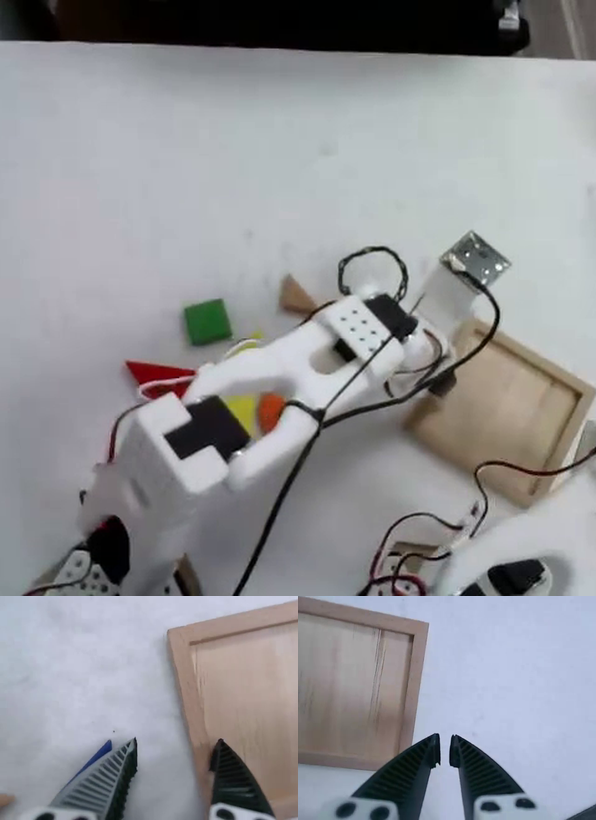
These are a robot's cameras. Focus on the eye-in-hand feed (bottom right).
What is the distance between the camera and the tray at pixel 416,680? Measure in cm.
It's about 16.8 cm away.
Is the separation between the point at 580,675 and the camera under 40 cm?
yep
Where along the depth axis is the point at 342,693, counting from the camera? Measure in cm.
It's about 16.4 cm away.
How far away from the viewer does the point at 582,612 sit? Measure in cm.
That's 17.8 cm.
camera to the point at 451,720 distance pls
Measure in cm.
Estimated at 17.9 cm.
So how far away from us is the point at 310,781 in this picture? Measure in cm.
17.3 cm or so.
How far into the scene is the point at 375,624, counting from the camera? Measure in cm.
The camera is 15.8 cm from the point at 375,624.
